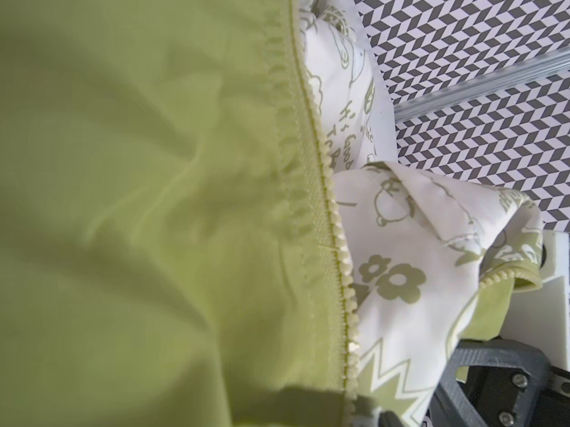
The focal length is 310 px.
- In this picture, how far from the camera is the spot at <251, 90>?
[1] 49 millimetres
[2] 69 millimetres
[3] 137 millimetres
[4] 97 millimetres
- 4
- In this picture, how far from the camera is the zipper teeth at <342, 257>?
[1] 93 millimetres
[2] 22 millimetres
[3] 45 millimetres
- 1
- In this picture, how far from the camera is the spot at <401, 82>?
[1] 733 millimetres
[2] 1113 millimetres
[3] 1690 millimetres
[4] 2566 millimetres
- 1
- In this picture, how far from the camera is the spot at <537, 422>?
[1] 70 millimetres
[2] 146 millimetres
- 2
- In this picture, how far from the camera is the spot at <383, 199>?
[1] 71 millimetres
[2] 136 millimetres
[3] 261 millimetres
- 2
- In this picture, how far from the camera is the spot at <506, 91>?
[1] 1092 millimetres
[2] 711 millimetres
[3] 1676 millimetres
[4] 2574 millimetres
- 2
